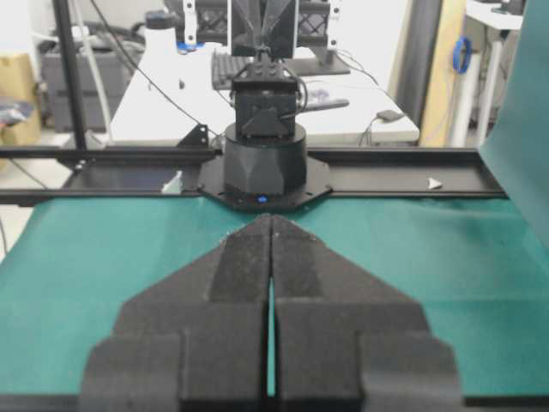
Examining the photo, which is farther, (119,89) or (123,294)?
(119,89)

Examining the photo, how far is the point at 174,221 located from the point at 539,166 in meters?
0.466

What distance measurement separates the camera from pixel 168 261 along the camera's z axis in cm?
67.9

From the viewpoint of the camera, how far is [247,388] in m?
0.080

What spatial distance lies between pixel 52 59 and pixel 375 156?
296.4 cm

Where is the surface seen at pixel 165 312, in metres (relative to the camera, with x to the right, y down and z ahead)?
(-0.017, 0.016, 0.090)

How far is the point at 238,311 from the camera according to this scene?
0.304 feet

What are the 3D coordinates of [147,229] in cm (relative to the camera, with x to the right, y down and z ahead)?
(-16.5, 2.1, 74.4)

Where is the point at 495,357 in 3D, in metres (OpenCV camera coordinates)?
(0.218, 0.140, 0.543)

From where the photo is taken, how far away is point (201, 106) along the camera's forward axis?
1220 millimetres

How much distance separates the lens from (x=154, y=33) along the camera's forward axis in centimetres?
138.3

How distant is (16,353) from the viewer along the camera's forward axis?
538 mm

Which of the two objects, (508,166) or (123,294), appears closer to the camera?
(123,294)

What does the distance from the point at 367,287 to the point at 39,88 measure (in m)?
3.889

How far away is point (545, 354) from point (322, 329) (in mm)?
542

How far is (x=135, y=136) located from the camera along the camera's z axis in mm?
1084

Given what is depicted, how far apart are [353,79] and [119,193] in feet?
2.747

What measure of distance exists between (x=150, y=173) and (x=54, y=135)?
2.959 meters

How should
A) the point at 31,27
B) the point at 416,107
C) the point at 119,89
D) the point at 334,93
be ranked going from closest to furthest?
the point at 334,93, the point at 416,107, the point at 119,89, the point at 31,27

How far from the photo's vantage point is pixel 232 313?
3.59 inches

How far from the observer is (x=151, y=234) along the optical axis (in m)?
0.733

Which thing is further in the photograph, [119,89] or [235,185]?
[119,89]

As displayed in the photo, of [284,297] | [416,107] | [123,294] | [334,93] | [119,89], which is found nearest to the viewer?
[284,297]
